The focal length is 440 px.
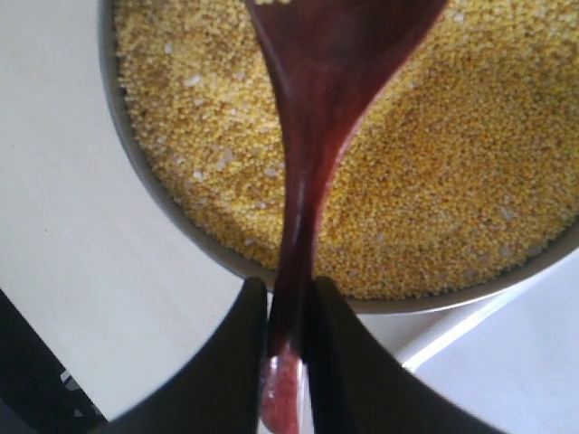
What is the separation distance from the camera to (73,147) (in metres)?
0.209

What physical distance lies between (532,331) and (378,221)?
13.4 cm

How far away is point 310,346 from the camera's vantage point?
0.350 ft

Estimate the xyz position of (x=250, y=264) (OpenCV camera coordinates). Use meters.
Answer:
(-0.013, 0.022, 0.152)

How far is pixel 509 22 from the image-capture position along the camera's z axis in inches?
4.77

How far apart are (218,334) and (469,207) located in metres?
0.088

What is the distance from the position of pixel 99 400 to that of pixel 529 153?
0.888 ft

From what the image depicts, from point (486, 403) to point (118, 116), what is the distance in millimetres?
236

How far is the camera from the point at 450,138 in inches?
5.43

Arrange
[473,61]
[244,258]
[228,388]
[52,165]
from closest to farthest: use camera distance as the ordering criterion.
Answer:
[228,388] < [473,61] < [244,258] < [52,165]

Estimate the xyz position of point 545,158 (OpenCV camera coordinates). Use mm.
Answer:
(74, -11, 130)

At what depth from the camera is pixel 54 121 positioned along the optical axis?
205mm

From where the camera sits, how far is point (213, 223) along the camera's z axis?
14.7 cm

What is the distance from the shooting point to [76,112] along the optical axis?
202mm

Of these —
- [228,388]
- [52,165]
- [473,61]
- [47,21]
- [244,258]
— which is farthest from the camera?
[52,165]

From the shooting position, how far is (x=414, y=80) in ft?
0.443

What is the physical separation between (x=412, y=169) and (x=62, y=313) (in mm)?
210

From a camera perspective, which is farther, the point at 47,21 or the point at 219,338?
the point at 47,21

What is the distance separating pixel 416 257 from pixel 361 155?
0.128 ft

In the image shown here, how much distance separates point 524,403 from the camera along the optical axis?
0.240 meters

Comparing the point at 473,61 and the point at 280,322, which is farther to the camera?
the point at 473,61

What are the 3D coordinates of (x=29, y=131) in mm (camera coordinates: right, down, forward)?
(-119, -31, 208)

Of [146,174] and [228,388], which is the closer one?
[228,388]
